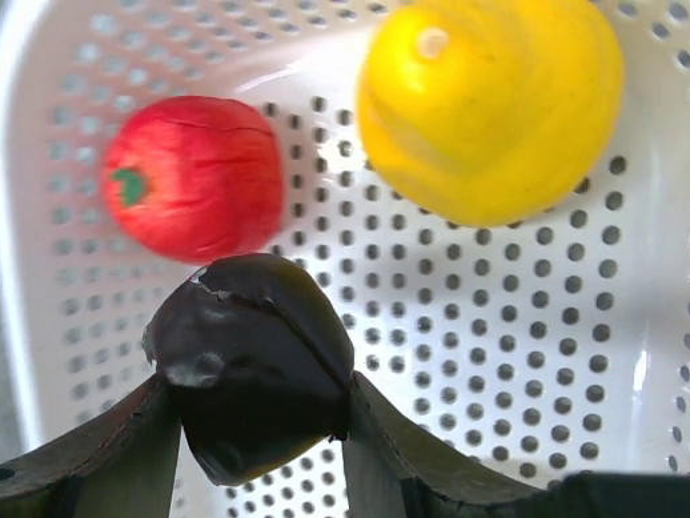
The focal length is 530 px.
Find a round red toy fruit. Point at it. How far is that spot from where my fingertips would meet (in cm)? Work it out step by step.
Where the fingertips would meet: at (260, 381), depth ≈ 14.9 cm
Round red toy fruit: at (193, 187), depth ≈ 17.1 cm
Ahead = object depth − fingertip depth = 17.1 − 14.9 = 2.2 cm
Right of the fingertips ≈ -2.3 cm
Down from the fingertips ≈ -6.1 cm
Distance = √(ahead² + right² + down²) = √(2.2² + (-2.3)² + (-6.1)²) = 6.9 cm
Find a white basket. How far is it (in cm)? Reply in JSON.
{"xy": [537, 342], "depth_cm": 20.0}
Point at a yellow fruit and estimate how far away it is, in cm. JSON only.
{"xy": [489, 99], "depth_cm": 11.9}
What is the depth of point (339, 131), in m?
0.210
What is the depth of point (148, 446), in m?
0.104
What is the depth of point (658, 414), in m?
0.185
